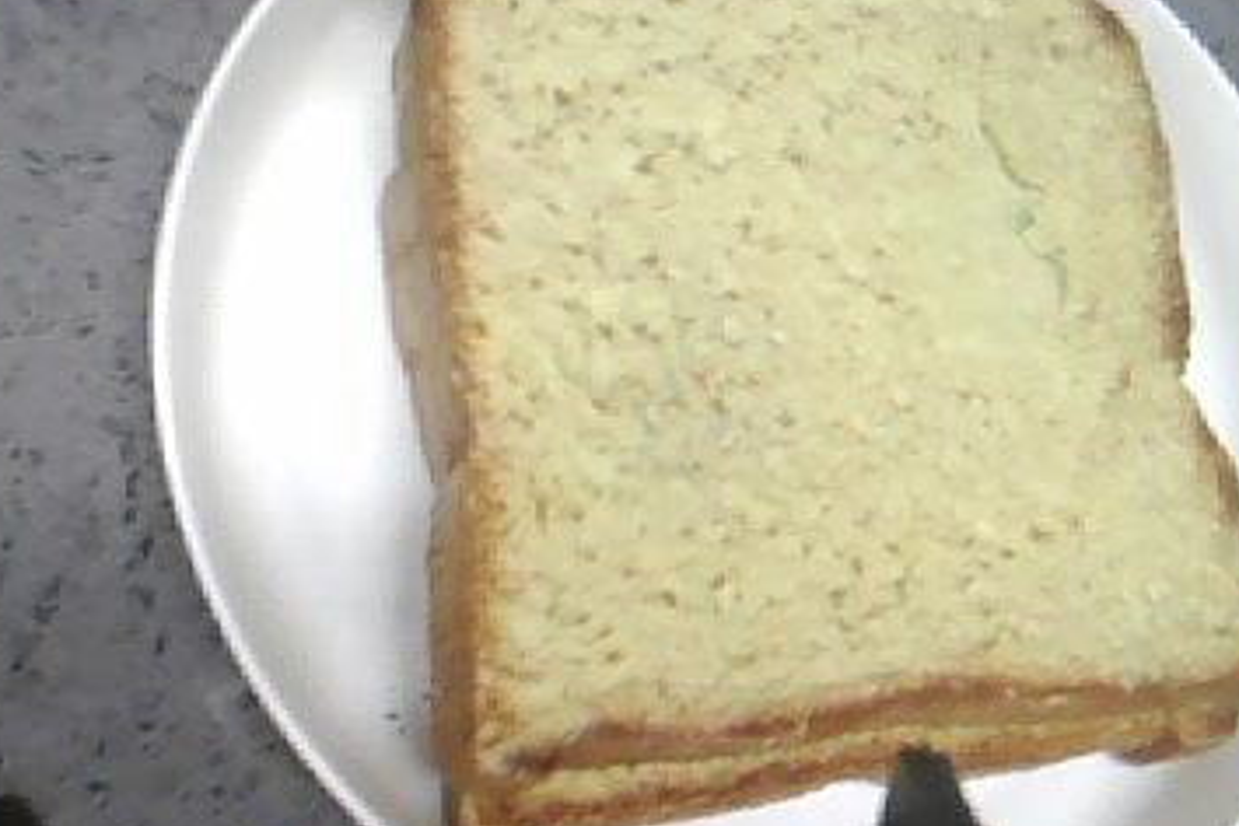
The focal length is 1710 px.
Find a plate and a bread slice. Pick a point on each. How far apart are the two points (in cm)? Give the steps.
Plate: at (285, 414), depth: about 24.3 cm
Bread slice: at (792, 309), depth: about 22.2 cm
Difference in the image plane: about 6.9 cm
Depth difference = 24.3 - 22.2 = 2.1 cm
Straight-line distance = sqrt(difference in the image plane^2 + depth difference^2) = sqrt(6.9^2 + 2.1^2) = 7.2 cm
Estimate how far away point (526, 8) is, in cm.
22.3
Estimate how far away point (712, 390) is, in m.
0.216
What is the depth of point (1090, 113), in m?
0.244
